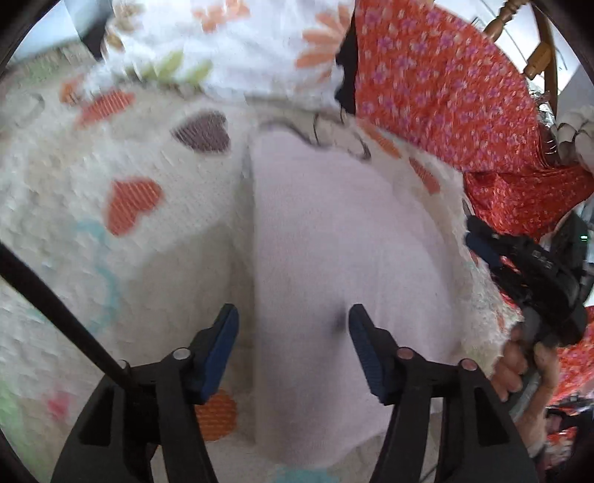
**Question:** Can you measure the surface at (249, 79) to the surface at (425, 187)?
(1) 27.8 inches
(2) 13.5 inches
**Answer:** (2) 13.5 inches

**Question:** What depth would a depth sensor at the camera report for the surface at (222, 181)?
(1) 8.1 inches
(2) 37.5 inches
(3) 3.8 inches
(4) 17.4 inches
**Answer:** (1) 8.1 inches

**Question:** How far does the surface at (249, 79) lie from the point of view of this shot?
(1) 10.2 inches
(2) 20.7 inches
**Answer:** (1) 10.2 inches

**Question:** distance from camera to the surface at (401, 104)?
(1) 15.7 inches
(2) 33.5 inches
(3) 7.4 inches
(4) 3.5 inches
**Answer:** (1) 15.7 inches

**Question:** How far is the surface at (444, 137) from where the picture was taken?
(1) 26.5 inches
(2) 17.8 inches
**Answer:** (2) 17.8 inches

